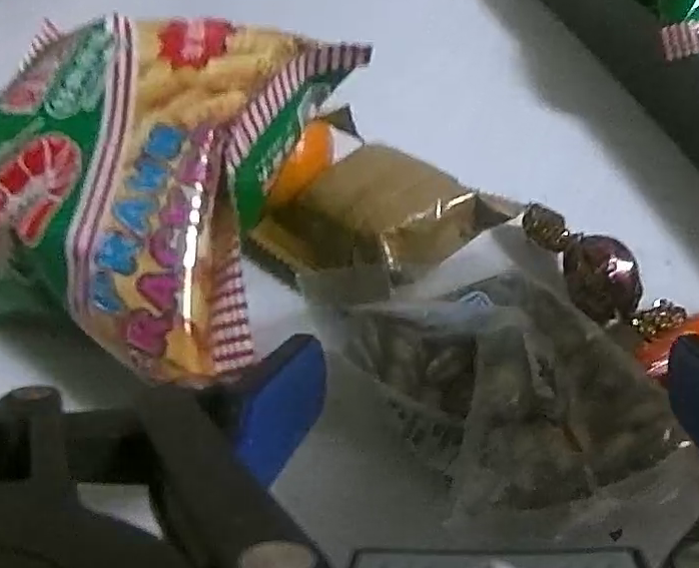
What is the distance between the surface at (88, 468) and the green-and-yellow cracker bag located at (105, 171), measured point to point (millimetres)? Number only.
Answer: 90
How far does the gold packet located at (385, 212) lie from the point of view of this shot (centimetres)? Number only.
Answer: 20.4
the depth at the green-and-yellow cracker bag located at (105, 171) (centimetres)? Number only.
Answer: 16.3
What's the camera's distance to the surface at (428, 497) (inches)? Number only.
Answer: 6.7
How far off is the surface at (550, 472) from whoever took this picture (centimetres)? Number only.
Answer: 13.7
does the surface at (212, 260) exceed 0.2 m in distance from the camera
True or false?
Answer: False
